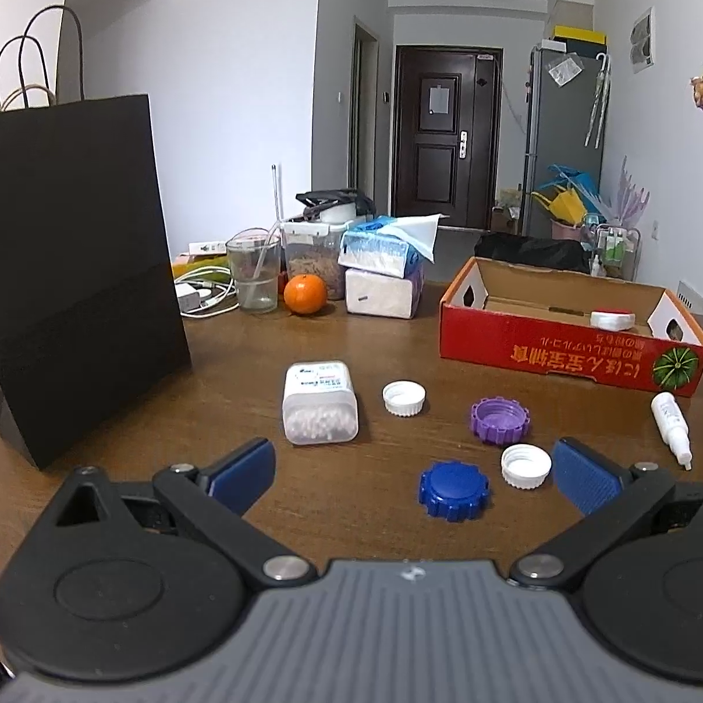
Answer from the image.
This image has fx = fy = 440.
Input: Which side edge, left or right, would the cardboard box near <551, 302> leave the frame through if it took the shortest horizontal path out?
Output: right
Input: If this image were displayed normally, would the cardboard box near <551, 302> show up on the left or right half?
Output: right
